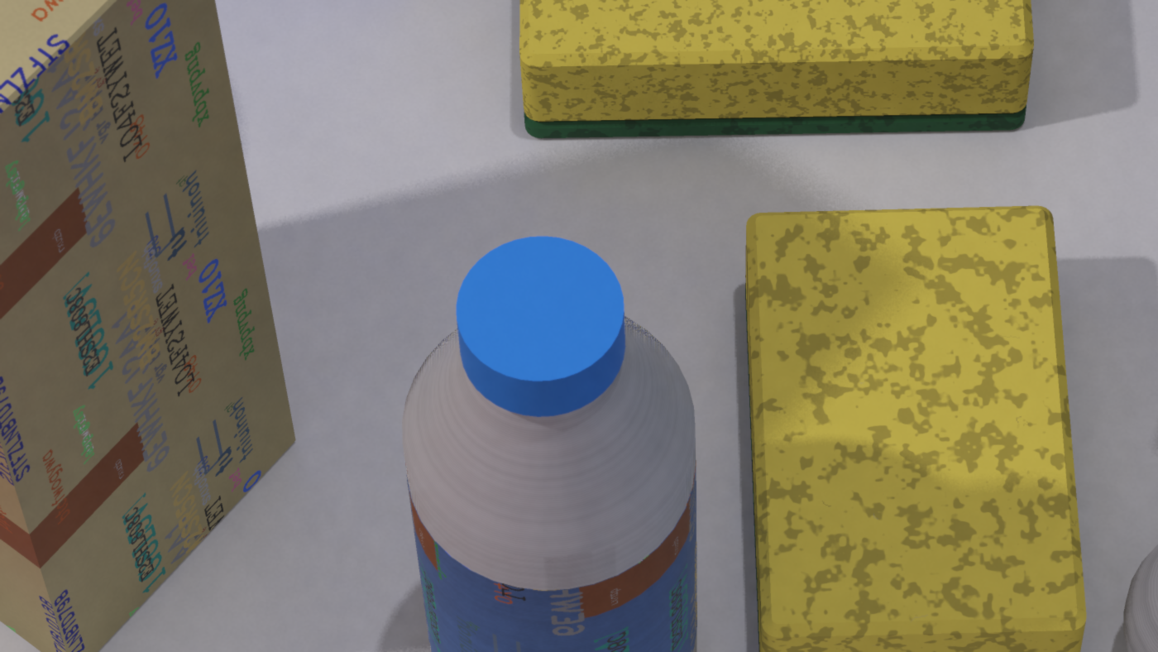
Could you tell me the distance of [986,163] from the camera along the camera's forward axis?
90.6 cm

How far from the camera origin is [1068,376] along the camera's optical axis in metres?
0.878

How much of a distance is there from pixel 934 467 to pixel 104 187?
19.3cm

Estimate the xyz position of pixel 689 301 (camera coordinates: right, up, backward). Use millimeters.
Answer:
(24, 5, -890)

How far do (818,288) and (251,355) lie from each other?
12.0cm

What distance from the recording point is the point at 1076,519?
2.714ft

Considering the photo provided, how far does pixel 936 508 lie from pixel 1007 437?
0.073 ft

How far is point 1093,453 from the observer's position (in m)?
0.868

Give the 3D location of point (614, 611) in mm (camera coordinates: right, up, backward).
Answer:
(7, -54, -775)

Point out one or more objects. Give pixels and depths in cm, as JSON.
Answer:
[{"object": "bottle", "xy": [552, 466], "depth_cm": 73.9}]

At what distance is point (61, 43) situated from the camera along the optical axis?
0.697 metres

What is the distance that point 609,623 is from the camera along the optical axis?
77.8 centimetres

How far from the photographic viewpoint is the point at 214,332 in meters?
0.810

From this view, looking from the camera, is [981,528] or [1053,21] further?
[1053,21]

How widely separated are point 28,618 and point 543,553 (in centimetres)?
14.0

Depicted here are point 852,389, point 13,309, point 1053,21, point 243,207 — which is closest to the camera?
point 13,309

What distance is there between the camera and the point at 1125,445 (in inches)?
34.21

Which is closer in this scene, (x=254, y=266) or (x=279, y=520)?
(x=254, y=266)
